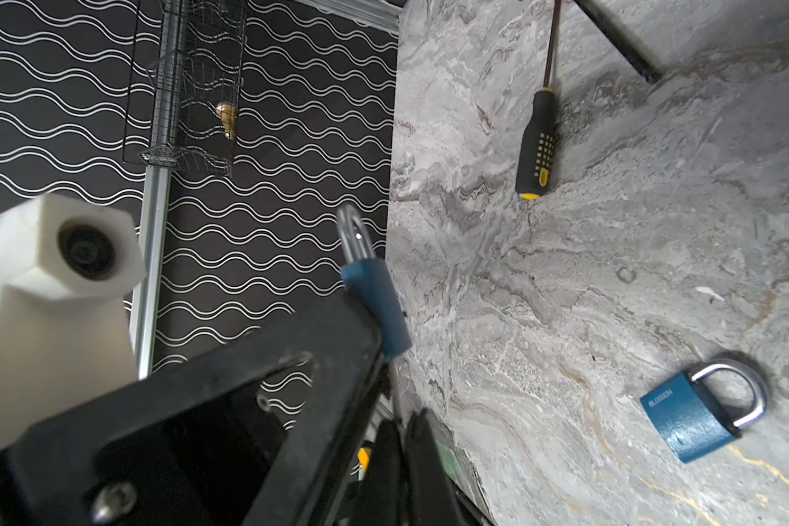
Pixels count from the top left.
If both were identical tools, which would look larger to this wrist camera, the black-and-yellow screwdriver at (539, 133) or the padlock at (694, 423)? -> The padlock
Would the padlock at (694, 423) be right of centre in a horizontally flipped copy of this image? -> No
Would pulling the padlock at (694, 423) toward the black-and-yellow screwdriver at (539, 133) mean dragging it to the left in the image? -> Yes
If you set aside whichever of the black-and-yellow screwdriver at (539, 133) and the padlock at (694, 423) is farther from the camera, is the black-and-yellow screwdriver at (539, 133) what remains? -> No
